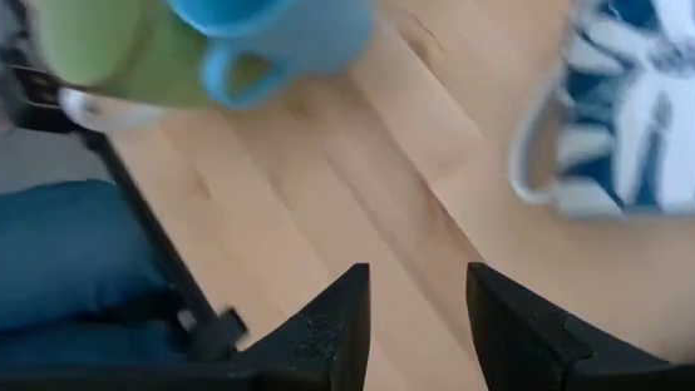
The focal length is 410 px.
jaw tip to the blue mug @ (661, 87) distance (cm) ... 11.9
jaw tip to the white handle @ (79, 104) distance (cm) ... 37.0
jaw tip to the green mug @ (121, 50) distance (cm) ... 20.3
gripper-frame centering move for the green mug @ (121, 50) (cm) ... left by 14.7 and up by 6.0
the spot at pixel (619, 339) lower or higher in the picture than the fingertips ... lower
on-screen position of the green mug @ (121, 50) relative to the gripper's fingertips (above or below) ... above
